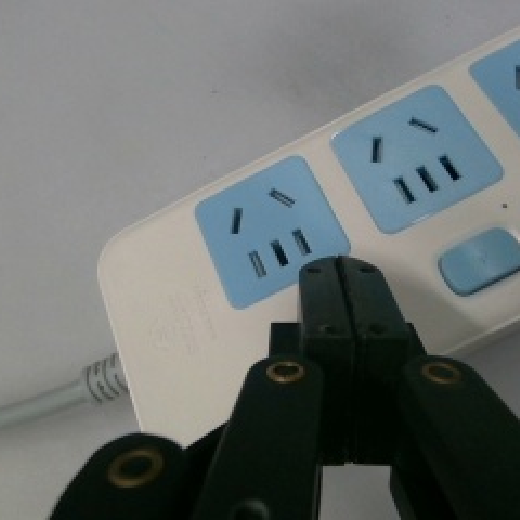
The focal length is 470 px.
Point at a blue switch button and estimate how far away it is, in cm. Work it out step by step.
Pixel: (482, 261)
Edges: (445, 279), (519, 242)
Span in pixels = √((519 − 445)² + (279 − 242)²) = 83 px
True span ≈ 1.9 cm
Depth = focal length × true span / span in pixels = 470 × 1.9 / 83 = 10.8 cm
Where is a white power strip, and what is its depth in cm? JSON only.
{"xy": [157, 326], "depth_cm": 12.3}
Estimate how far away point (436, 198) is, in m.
0.117
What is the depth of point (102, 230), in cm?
17.3
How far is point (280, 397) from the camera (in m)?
0.064
